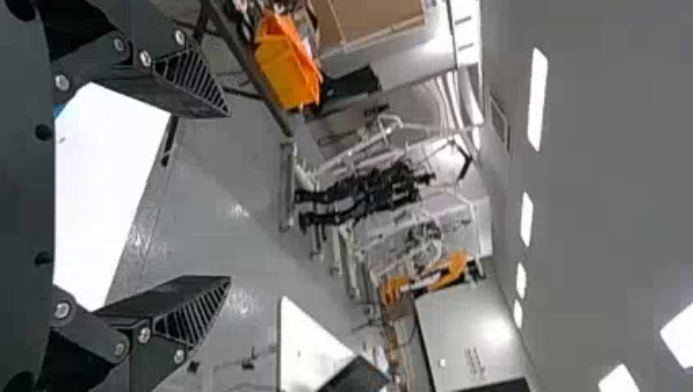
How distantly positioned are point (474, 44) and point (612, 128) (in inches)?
90.53

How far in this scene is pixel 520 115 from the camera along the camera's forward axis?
445.5 cm

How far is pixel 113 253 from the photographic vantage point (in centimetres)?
49.9

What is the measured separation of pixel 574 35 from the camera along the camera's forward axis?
295.6cm

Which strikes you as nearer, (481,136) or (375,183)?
(375,183)

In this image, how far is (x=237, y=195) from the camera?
99.73 inches

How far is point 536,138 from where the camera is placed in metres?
4.081

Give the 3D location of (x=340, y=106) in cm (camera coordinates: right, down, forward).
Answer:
(-15.3, -126.7, 512.4)

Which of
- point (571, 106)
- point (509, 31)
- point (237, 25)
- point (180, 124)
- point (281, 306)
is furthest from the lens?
point (509, 31)

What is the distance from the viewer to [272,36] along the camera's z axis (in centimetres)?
133.6

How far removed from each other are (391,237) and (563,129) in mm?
2956

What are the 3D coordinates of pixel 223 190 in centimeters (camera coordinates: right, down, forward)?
(-85.1, -2.9, 235.3)

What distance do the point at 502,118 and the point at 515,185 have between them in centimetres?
106.5

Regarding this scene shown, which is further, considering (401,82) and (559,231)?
(401,82)

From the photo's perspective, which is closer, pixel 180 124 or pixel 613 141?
pixel 180 124

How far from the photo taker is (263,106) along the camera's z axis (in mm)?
3646

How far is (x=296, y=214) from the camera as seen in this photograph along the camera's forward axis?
345.4cm

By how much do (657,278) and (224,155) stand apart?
3373mm

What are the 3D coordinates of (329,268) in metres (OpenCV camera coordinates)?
(-0.253, 0.852, 4.081)

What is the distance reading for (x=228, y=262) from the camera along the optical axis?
2151 millimetres

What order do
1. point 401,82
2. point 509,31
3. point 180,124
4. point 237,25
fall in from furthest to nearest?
point 401,82 > point 509,31 > point 180,124 > point 237,25

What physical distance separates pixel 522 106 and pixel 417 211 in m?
2.027

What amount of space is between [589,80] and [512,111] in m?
1.807
